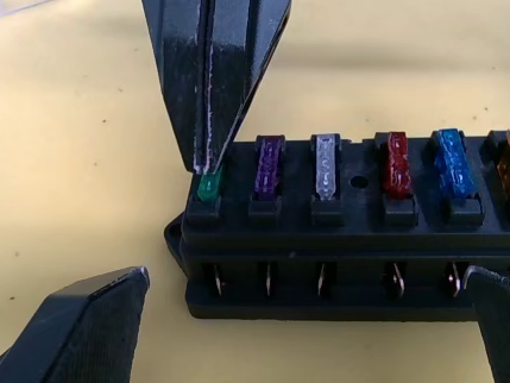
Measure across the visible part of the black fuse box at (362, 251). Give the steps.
Actual size ≈ 4.8 cm
Edge pixels: (361, 142), (363, 319)
Size in the image = √((363 - 361)² + (319 - 142)²) = 177 px
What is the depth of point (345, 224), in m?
0.115
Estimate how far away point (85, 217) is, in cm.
15.6
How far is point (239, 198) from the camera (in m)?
0.120
